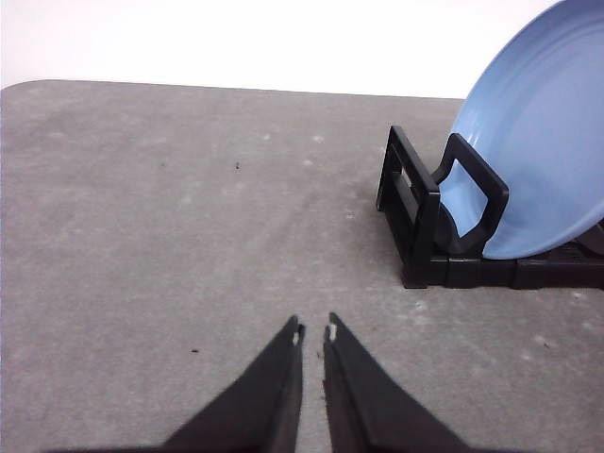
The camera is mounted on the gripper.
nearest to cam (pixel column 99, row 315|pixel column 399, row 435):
pixel column 399, row 435
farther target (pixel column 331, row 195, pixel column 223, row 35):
pixel column 223, row 35
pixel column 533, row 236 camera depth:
0.296m
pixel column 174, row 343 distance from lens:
0.257m
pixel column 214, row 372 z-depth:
0.242m
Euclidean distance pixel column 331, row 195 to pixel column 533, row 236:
0.188m
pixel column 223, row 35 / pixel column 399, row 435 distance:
0.681m
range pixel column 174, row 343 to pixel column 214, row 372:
0.034m
